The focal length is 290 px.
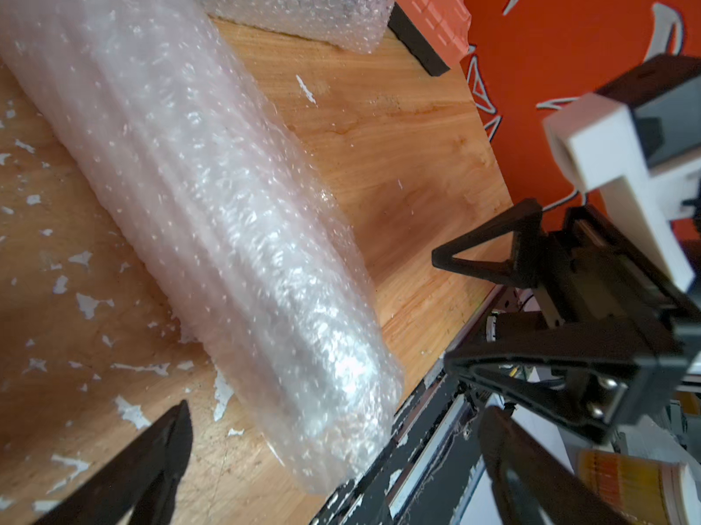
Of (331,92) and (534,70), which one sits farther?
(534,70)

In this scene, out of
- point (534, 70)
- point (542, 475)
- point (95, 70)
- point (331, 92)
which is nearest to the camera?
point (542, 475)

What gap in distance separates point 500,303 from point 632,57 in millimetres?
398

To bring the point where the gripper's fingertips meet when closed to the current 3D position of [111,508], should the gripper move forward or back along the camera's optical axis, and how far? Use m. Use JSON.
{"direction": "back", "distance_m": 0.033}

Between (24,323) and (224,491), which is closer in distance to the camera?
(24,323)

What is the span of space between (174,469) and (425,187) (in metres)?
0.35

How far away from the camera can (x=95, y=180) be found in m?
0.14

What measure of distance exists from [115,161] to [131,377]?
0.11m

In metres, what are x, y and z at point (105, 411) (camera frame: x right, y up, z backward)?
(-0.126, -0.072, -0.148)

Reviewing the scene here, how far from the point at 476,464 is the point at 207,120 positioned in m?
0.39

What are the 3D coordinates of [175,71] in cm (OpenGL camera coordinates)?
(-7.7, 7.9, -12.4)

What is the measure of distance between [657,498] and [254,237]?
0.63 metres

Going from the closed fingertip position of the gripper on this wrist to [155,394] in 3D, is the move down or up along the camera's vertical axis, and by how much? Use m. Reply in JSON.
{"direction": "down", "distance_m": 0.021}

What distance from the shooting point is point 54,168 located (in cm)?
14.9

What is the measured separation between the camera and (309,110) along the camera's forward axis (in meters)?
0.27

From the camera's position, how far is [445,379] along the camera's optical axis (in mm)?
334

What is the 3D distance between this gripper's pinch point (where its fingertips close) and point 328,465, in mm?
77

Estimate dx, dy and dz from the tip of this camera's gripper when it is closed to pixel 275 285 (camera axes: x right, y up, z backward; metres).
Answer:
(-0.031, 0.038, -0.041)

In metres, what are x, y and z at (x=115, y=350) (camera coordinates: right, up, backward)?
(-0.127, -0.044, -0.154)

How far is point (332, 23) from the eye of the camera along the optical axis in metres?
0.24

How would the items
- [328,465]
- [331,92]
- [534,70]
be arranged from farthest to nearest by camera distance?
[534,70]
[331,92]
[328,465]

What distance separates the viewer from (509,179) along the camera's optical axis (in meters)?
0.61

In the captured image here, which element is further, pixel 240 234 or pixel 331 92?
pixel 331 92

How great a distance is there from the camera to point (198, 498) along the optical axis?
0.17m

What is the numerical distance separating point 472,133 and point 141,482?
1.794 ft

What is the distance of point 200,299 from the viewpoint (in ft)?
0.46

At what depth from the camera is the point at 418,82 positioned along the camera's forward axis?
408mm
